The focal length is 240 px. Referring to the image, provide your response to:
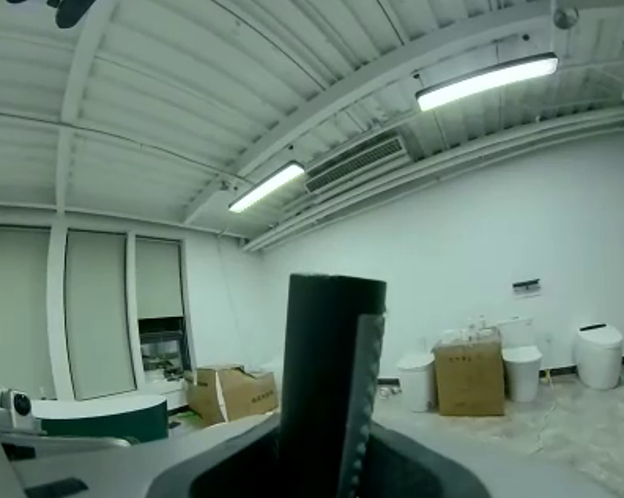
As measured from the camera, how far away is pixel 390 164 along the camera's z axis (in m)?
2.643

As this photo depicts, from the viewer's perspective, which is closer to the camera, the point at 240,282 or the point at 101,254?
the point at 101,254

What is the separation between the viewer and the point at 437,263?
2.679 metres

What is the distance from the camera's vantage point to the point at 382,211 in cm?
322.3

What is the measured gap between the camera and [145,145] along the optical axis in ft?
6.062

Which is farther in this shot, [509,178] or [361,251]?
[361,251]

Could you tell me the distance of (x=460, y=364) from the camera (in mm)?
1595

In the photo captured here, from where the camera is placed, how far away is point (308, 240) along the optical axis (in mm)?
3939

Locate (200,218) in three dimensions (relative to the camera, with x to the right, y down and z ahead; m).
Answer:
(-1.753, -0.524, 3.653)

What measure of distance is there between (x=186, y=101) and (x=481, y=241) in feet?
10.620

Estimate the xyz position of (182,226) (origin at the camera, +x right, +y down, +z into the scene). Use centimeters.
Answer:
(-194.8, -39.1, 339.8)

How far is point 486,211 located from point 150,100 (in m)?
3.478

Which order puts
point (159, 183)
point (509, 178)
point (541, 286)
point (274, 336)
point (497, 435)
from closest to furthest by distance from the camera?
point (497, 435) < point (541, 286) < point (509, 178) < point (159, 183) < point (274, 336)

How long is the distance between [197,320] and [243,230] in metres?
1.761

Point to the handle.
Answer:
(326, 396)

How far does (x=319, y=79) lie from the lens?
5.959 feet

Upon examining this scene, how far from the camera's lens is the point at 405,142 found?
2.703 meters

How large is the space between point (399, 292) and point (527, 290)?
4.965 ft
